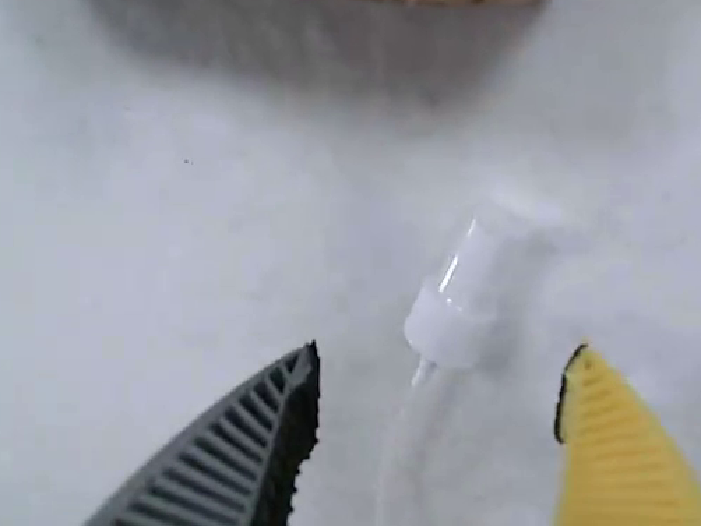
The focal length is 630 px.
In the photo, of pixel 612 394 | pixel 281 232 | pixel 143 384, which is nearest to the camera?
pixel 612 394

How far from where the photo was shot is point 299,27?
0.172 m

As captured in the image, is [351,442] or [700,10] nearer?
[700,10]

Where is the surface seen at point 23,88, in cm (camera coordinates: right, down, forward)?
(-11.4, -6.1, 22.5)

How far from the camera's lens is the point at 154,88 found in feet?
0.658

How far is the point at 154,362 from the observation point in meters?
0.247

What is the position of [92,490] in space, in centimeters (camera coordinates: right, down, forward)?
(-12.0, 10.6, 29.9)

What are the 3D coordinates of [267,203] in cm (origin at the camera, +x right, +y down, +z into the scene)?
(-2.6, -1.9, 19.7)

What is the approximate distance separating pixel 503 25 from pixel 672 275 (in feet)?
0.238

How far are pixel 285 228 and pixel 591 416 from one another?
0.116 metres

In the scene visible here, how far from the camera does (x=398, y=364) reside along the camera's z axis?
197 mm

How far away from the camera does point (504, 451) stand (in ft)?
0.626

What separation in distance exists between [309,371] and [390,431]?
3.86 inches

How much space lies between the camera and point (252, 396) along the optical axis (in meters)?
0.110

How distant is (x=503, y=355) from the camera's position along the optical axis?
179mm

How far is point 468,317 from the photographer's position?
180 mm

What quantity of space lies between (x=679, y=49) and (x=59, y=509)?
12.97 inches

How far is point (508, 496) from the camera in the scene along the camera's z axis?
19.6 cm

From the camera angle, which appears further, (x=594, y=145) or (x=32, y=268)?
(x=32, y=268)

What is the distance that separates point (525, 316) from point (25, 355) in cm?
22.1

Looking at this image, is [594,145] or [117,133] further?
[117,133]

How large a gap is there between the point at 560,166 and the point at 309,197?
73 mm

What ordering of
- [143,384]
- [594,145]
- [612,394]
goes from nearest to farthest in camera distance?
[612,394] → [594,145] → [143,384]
